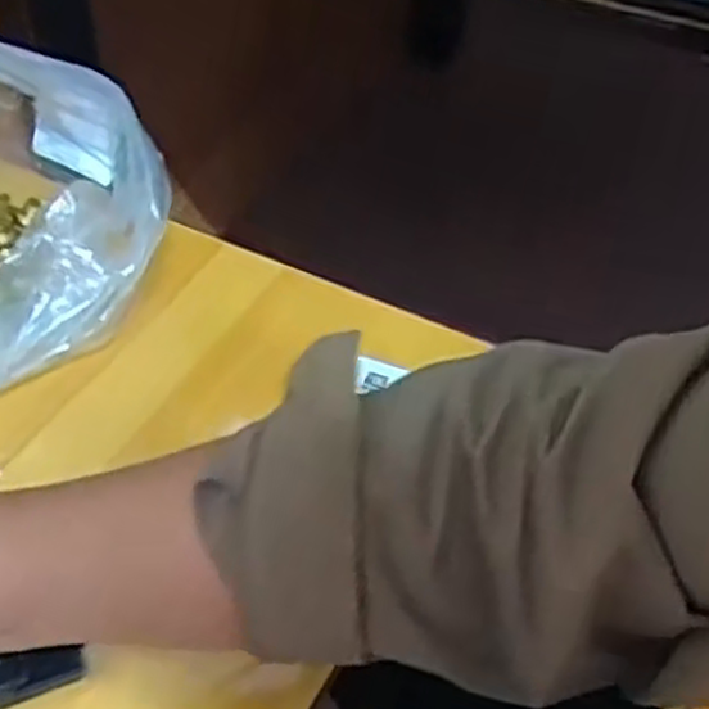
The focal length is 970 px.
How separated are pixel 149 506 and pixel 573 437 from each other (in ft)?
0.472

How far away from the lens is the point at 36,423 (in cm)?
59.1

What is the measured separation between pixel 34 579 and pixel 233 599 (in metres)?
0.068

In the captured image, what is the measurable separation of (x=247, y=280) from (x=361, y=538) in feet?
1.140

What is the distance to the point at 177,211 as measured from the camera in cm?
135.6

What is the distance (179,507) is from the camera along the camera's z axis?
0.329m

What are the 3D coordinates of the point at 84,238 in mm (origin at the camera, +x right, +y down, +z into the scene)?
(-156, -66, 566)

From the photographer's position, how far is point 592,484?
273 mm

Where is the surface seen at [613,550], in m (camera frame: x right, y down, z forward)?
(0.072, 0.055, 0.270)

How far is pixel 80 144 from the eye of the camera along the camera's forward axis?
64.9cm

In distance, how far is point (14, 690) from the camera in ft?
1.196

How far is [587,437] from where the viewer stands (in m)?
0.277

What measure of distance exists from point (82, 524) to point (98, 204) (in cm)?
32.5

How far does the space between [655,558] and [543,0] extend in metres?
0.448

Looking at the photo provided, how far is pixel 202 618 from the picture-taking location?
329mm

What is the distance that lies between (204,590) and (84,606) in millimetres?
42

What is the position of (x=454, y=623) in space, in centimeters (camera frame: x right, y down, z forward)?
(3.4, 9.3, 33.0)

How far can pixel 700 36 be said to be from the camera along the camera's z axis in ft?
1.883
